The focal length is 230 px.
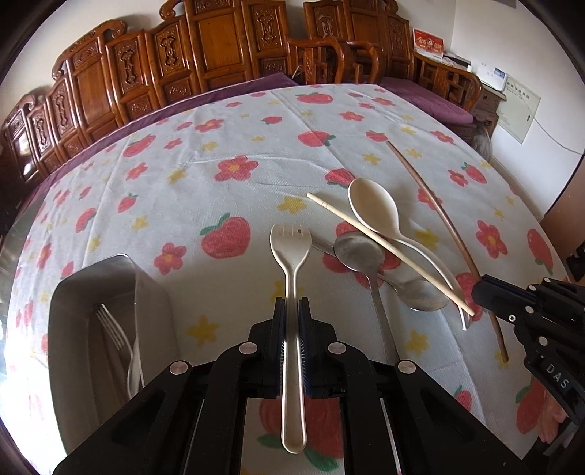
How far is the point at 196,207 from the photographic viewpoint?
9.07 inches

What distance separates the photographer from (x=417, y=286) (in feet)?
0.556

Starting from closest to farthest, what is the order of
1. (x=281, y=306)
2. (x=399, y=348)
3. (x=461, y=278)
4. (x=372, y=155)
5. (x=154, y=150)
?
1. (x=281, y=306)
2. (x=399, y=348)
3. (x=461, y=278)
4. (x=372, y=155)
5. (x=154, y=150)

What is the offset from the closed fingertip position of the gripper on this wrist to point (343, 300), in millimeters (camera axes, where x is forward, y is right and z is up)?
(38, 40, -5)

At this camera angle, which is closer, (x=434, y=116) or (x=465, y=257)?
(x=465, y=257)

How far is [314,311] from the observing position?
0.165 metres

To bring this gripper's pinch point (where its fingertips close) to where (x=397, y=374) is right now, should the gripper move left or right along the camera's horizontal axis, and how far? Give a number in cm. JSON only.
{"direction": "right", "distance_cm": 3.6}

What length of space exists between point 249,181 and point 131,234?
0.156 meters

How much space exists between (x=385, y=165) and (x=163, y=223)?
0.921 feet

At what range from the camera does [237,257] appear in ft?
0.635

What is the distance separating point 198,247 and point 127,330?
4.23 inches

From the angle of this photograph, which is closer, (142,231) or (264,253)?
(264,253)

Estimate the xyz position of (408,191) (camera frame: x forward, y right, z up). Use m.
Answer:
(0.235, 0.137, 0.068)

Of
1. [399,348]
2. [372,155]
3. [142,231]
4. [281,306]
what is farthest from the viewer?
[372,155]

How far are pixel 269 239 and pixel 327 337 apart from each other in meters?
0.128

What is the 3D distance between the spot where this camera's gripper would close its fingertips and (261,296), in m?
0.049

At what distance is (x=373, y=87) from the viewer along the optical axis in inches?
18.73

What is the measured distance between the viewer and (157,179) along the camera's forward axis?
26.8 centimetres

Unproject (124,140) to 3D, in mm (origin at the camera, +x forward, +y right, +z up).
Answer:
(382, -404, 261)

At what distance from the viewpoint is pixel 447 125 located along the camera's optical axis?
68.3 cm

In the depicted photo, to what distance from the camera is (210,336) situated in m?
0.156

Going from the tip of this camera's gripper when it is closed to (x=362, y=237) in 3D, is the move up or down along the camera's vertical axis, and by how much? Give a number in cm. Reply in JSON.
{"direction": "up", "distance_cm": 4.4}

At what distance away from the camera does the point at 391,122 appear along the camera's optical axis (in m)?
0.342

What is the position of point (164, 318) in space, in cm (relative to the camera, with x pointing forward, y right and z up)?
(14.6, -9.7, -5.3)

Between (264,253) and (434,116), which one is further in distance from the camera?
(434,116)

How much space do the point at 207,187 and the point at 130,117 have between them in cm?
107.6

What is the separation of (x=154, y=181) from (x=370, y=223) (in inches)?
11.25
